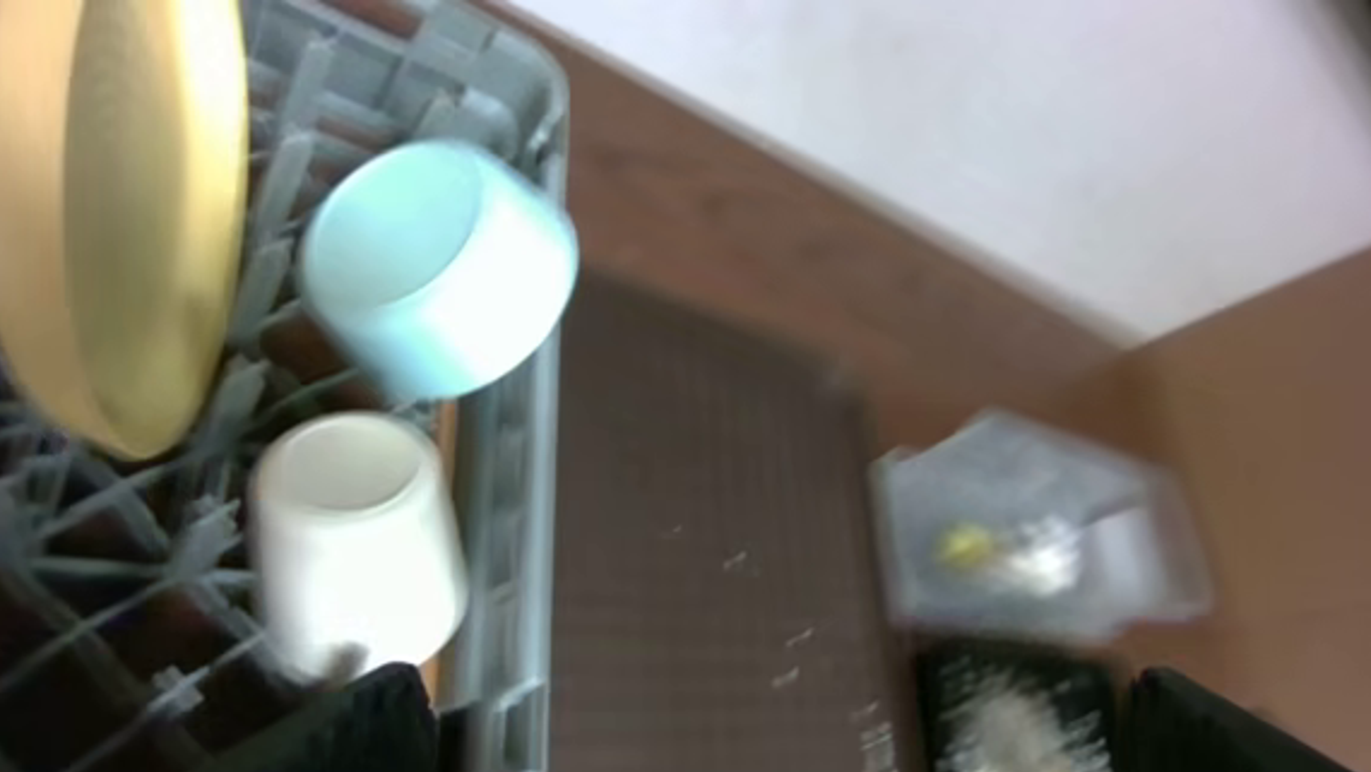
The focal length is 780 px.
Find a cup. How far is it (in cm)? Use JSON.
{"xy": [438, 256], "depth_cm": 31.4}
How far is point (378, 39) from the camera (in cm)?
38.9
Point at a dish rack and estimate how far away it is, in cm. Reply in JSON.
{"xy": [140, 681], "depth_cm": 29.0}
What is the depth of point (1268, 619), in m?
0.945
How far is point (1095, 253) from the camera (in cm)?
90.4
